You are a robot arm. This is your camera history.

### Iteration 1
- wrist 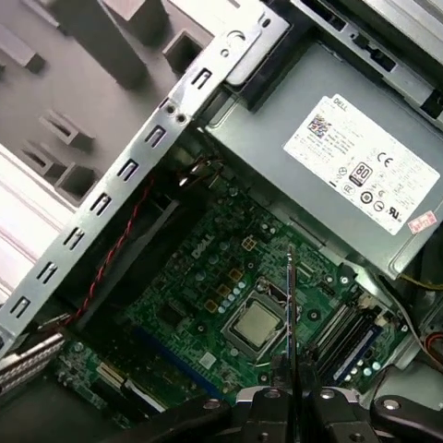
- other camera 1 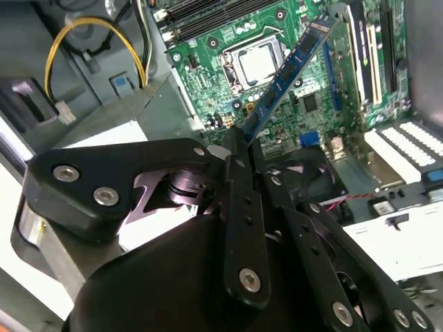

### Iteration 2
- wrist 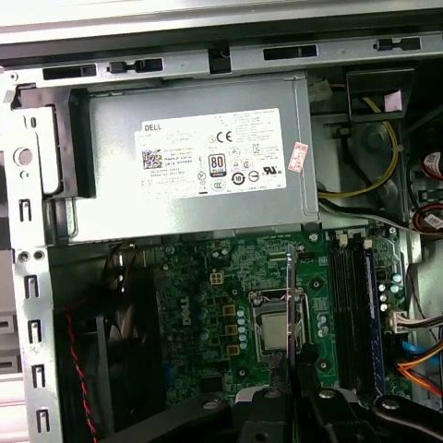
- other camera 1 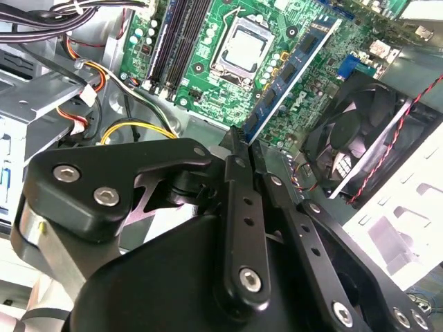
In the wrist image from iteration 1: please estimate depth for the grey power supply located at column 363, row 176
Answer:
19.9 centimetres
